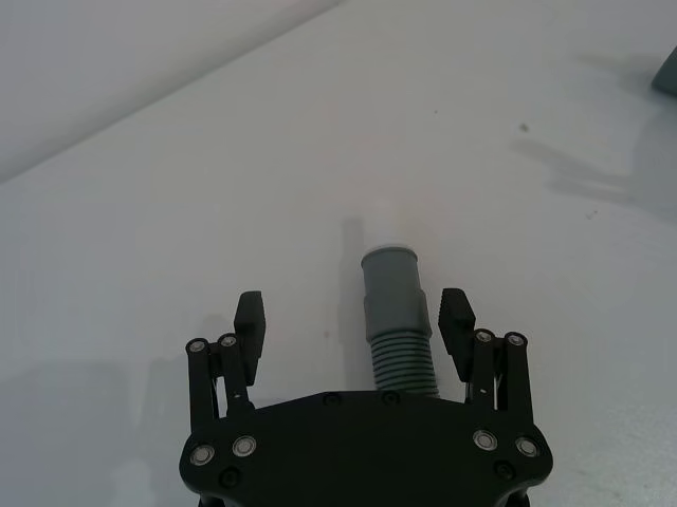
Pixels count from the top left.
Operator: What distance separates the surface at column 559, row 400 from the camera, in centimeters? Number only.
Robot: 19.3
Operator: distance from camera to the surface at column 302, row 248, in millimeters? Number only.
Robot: 233
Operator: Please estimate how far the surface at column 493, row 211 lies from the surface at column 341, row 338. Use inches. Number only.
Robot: 4.6
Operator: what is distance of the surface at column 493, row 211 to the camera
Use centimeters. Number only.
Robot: 24.4
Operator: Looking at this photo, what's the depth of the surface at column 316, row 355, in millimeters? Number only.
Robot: 202
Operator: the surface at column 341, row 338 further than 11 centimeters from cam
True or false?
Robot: true
